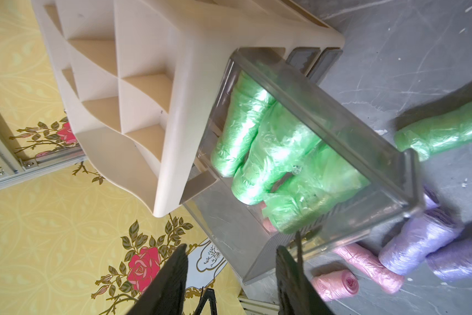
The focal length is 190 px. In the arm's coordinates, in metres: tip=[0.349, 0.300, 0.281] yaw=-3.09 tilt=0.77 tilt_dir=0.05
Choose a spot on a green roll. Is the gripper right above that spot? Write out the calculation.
Green roll: pixel (441, 133)
Going straight down, the gripper lands at: (299, 183)
Error right in the picture: about 0.077 m
Error up in the picture: about 0.016 m
Picture right, in the arm's axes = (cos(yaw), sin(yaw)) = (cos(-3.09), sin(-3.09)) = (-0.999, -0.052)
Picture up, in the arm's axes = (-sin(yaw), cos(yaw)) = (0.052, -0.999)
Move = error right * picture right + error up * picture up = 0.077 * (-0.999, -0.052) + 0.016 * (0.052, -0.999) = (-0.076, -0.020) m
Target = tip + move = (0.349, 0.300) + (-0.076, -0.020) = (0.273, 0.280) m
Length of the move = sqrt((-0.076)^2 + (-0.020)^2) = 0.079 m
Lined up (within 0.02 m)? 0.079 >= 0.02, so no
